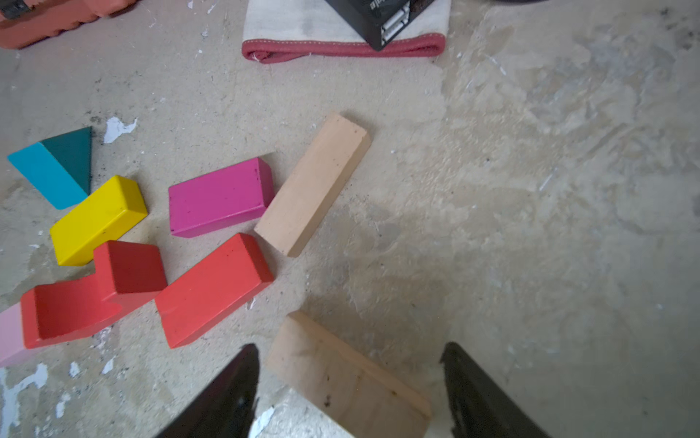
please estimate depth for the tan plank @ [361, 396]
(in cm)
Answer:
10.6 cm
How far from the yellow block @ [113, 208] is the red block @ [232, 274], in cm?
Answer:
9.8 cm
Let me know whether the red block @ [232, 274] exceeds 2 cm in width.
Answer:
yes
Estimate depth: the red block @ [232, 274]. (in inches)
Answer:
5.2 in
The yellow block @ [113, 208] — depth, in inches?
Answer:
6.2 in
